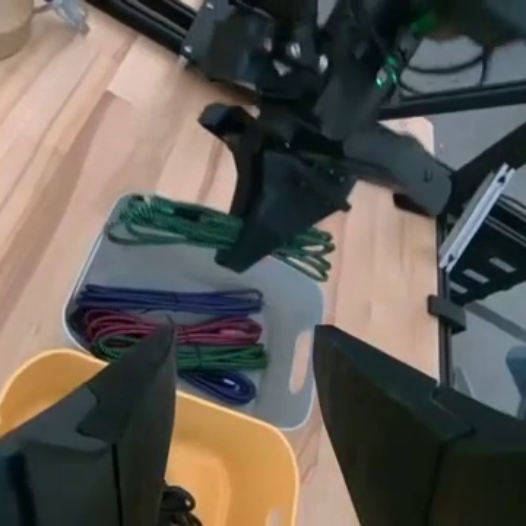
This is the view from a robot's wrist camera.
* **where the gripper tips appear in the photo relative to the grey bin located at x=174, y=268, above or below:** below
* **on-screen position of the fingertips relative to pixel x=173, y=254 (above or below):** below
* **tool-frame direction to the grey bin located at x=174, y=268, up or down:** down
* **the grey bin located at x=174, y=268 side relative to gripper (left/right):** left
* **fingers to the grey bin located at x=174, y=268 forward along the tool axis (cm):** 31.9
